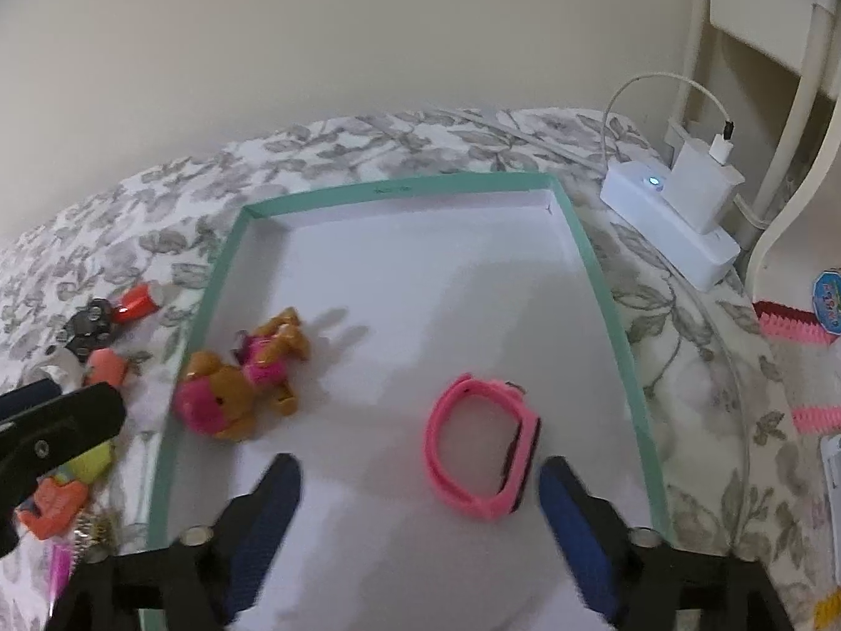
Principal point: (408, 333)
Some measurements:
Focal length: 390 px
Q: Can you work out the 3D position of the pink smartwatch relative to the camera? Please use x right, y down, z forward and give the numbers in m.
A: (0.042, 0.018, 0.170)
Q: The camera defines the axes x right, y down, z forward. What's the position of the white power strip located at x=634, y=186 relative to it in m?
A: (0.160, -0.124, 0.231)
